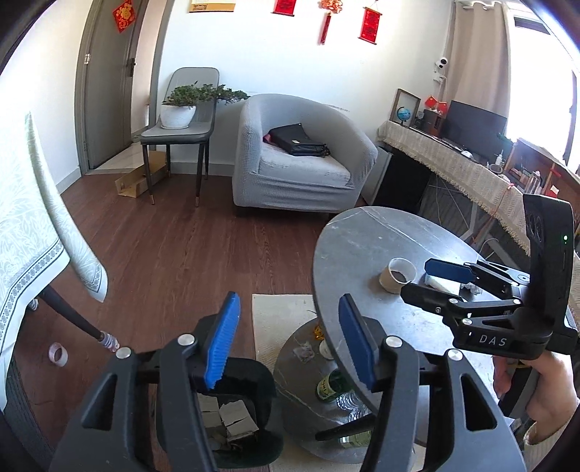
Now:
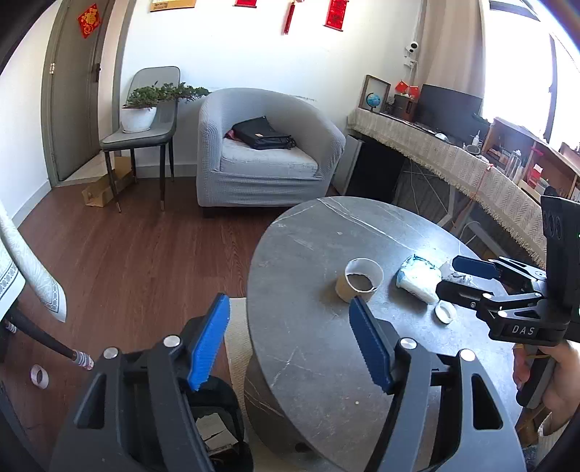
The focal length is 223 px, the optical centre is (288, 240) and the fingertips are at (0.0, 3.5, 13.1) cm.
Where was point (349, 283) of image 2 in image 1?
[393, 277]
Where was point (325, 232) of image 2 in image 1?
[369, 235]
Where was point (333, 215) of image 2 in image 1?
[374, 222]
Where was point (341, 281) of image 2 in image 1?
[384, 275]
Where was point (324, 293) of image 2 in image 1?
[372, 284]
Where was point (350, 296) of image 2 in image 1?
[392, 286]
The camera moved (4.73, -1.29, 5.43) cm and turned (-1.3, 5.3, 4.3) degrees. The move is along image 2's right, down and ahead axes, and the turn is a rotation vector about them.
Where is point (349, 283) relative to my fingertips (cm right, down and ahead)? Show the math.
In image 1: (393, 277)
Lens distortion: too large to triangulate
Depth: about 20.6 cm
Right of the camera: about 5.9 cm
Down from the camera: about 4.1 cm
Offset = (right, down, depth) - fingertips = (5.9, 4.1, 20.6) - (0.0, 3.5, 13.1) = (5.9, 0.6, 7.5) cm
Between the fingers? no
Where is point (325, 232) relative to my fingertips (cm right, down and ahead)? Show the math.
In image 1: (369, 235)
Lens distortion: too large to triangulate
Depth: about 30.5 cm
Right of the camera = (x - centre x) * depth / focal length = (325 - 288) * 30.5 / 223 = 5.1 cm
Down from the camera = (y - centre y) * depth / focal length = (232 - 240) * 30.5 / 223 = -1.1 cm
Offset = (right, down, depth) - fingertips = (5.1, -1.1, 30.5) - (0.0, 3.5, 13.1) = (5.1, -4.6, 17.4) cm
Between the fingers? no
